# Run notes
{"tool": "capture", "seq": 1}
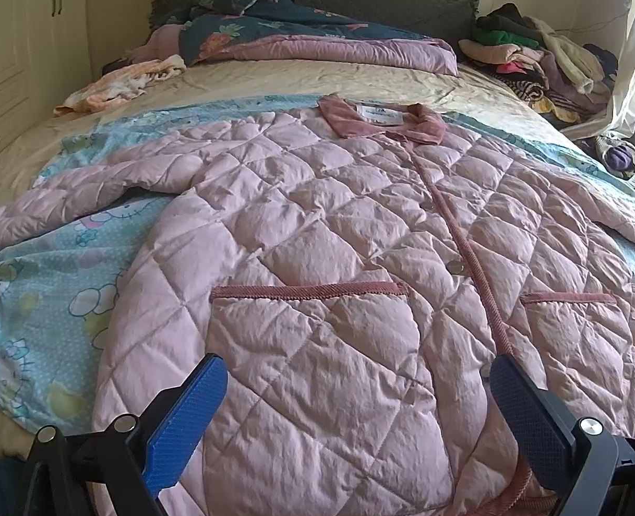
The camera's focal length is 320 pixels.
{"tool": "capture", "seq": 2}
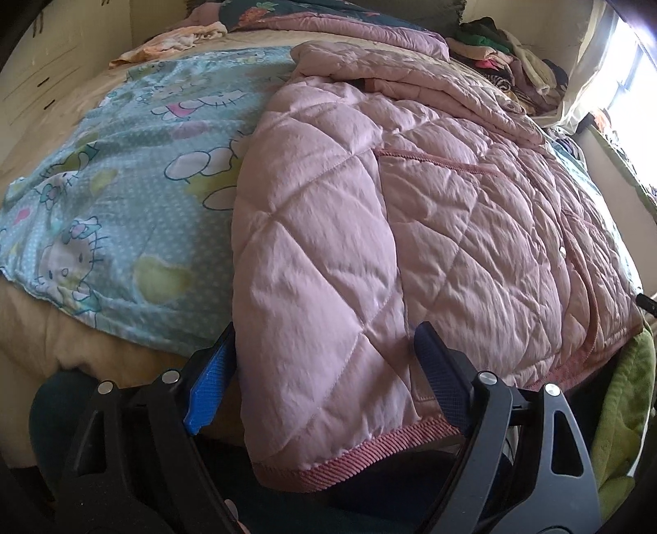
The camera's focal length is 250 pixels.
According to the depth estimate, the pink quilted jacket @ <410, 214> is 14.3 cm from the camera.
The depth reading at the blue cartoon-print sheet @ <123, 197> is 14.3 cm.
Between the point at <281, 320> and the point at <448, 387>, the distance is 6.7 cm.
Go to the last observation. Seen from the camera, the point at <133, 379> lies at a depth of 9.8 cm.
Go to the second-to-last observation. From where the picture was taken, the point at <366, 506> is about 14.0 cm away.
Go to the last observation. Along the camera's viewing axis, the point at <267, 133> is 16.0 cm out.
